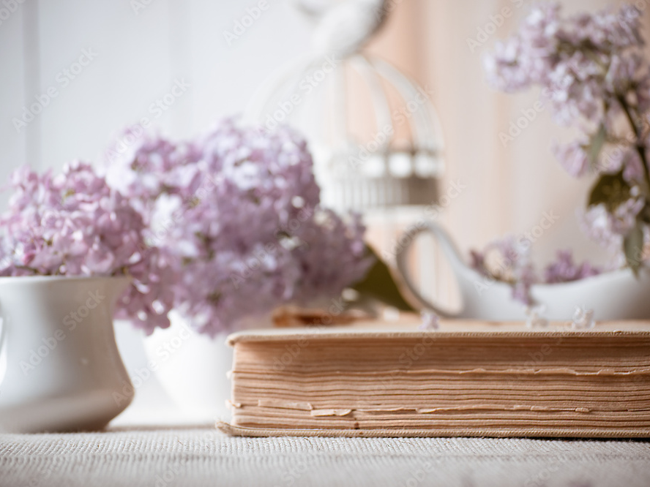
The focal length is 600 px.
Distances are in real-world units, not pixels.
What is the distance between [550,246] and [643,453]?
911mm

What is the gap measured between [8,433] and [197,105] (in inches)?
39.8

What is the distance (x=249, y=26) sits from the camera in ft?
4.42

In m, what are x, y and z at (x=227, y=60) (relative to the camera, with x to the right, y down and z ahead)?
(-0.22, -0.41, 1.34)

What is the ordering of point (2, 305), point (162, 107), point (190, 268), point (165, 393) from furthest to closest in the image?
point (162, 107) → point (165, 393) → point (190, 268) → point (2, 305)

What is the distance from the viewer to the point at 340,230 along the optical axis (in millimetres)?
598

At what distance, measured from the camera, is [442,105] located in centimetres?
139

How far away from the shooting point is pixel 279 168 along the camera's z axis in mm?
534

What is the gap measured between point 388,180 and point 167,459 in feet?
2.01

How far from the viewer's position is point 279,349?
0.38 meters

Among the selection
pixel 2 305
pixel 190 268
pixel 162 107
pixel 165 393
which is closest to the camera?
pixel 2 305

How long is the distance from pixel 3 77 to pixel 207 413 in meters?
0.84

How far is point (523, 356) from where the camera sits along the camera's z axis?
36 centimetres

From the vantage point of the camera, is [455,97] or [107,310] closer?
[107,310]

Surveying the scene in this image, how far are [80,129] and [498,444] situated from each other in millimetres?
1056

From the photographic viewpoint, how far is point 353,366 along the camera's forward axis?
38cm

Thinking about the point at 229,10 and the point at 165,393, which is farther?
the point at 229,10

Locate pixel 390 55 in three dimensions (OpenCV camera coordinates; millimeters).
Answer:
(159, -454, 1443)

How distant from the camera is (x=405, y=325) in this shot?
50 cm

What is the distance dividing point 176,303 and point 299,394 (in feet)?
0.58

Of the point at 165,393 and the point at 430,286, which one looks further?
the point at 430,286

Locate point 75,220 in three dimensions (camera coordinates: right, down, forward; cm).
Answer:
(-17, -2, 40)

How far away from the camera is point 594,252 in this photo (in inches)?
44.7
